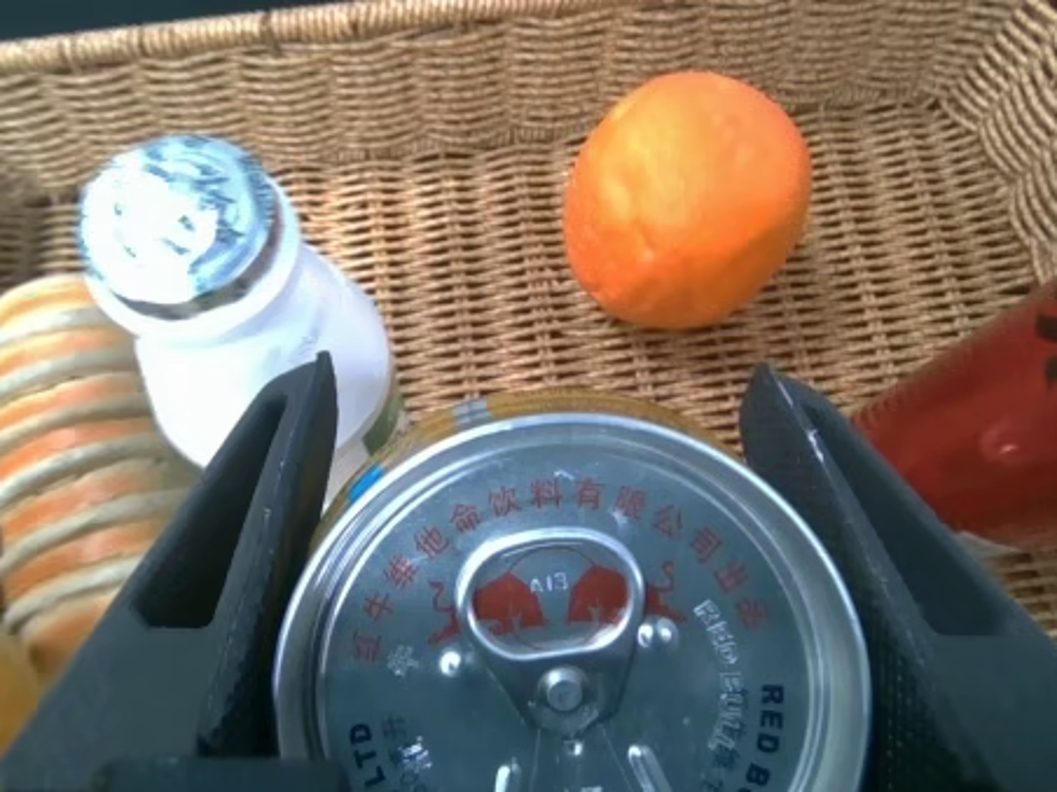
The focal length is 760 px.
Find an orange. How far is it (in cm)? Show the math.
Position in the image: (688, 199)
Opposite edges: (589, 294), (778, 106)
Apparent span = √((778 − 589)² + (294 − 106)²) = 267 px
Real span ≈ 7.4 cm
Distance = focal length × real span / apparent span = 760 × 7.4 / 267 = 21.1 cm
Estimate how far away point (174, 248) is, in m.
0.11
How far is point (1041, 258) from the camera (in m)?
0.27
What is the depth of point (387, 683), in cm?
8.8
